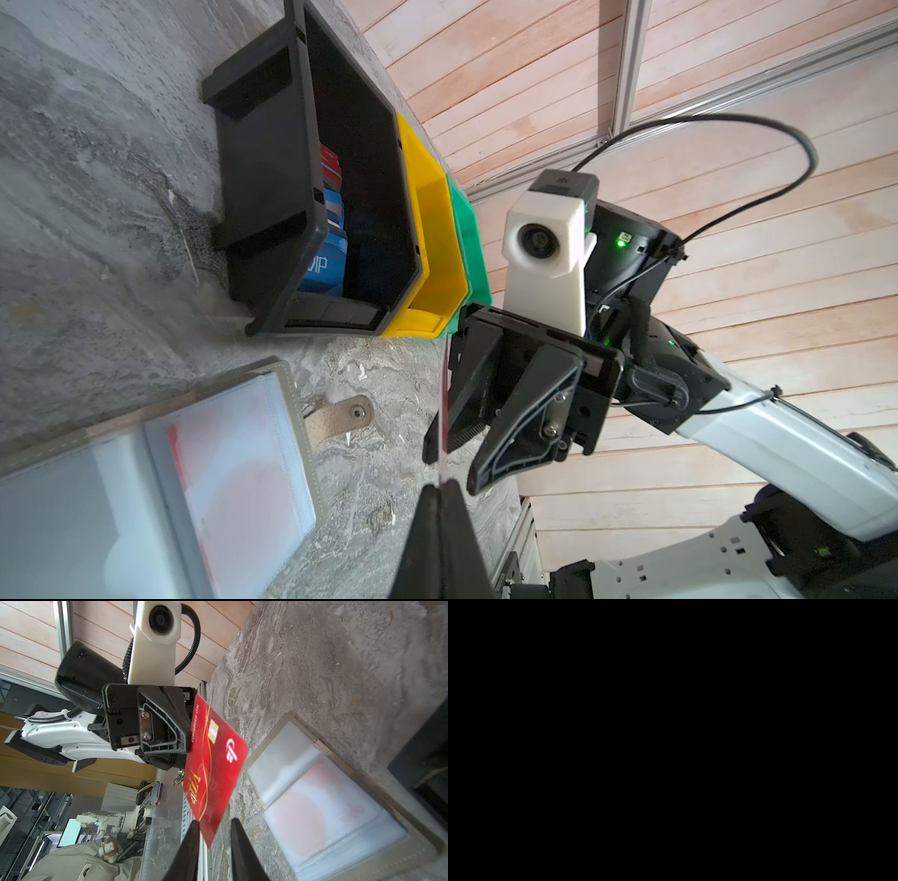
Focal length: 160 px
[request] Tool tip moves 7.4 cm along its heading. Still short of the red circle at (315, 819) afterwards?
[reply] No.
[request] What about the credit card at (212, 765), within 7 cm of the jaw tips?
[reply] Yes.
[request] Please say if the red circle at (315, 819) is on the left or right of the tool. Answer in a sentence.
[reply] In this image, the red circle at (315, 819) sits on the gripper's right.
